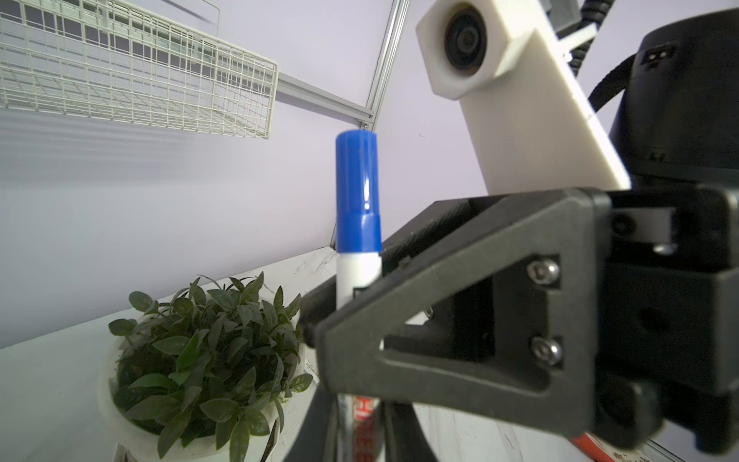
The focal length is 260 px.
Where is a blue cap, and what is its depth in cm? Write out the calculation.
Location: (358, 201)
Edge pixels: (358, 129), (358, 252)
Size in pixels = 252 - 129 = 123 px
Real size ≈ 3.4 cm
Depth = focal length · real size / size in pixels = 260 · 3.4 / 123 = 7.2 cm
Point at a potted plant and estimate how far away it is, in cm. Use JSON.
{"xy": [201, 374], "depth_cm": 18.4}
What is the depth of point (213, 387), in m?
0.197
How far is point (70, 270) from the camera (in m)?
0.360
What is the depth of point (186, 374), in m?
0.185
